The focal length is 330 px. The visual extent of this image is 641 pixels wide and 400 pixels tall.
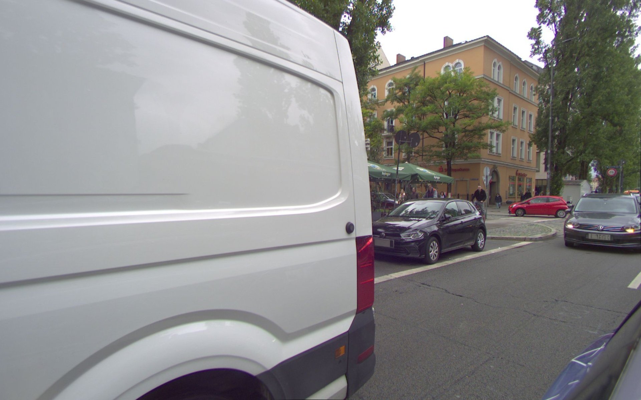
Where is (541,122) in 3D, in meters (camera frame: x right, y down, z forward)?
(21.18, -6.67, 31.12)

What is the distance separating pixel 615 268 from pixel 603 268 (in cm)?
33

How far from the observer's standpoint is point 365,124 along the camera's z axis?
6.84 feet

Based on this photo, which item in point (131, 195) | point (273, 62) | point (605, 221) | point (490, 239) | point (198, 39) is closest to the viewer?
point (131, 195)

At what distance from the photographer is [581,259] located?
7.76m

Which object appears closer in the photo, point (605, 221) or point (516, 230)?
point (605, 221)

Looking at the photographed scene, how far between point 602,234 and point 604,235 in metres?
0.05

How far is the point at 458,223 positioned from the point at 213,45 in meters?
8.03

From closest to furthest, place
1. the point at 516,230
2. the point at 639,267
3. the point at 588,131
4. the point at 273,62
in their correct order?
the point at 273,62
the point at 639,267
the point at 516,230
the point at 588,131

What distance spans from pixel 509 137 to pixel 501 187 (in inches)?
244

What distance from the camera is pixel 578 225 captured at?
383 inches

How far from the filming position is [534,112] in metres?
43.7

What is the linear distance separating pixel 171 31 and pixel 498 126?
34.5 metres

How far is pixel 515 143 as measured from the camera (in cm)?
4047

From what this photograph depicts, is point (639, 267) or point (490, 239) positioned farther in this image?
point (490, 239)

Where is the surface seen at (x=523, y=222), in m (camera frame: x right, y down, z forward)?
(10.12, 1.25, 16.18)

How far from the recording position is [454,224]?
7.91 metres

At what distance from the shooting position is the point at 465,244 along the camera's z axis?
8410 mm

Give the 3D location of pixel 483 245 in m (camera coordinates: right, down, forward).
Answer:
(4.61, 1.31, 9.12)

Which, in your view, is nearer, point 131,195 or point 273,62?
point 131,195

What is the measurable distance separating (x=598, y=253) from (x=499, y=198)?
2615 centimetres

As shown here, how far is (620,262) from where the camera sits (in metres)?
7.47

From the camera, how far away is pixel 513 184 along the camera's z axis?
41416 mm
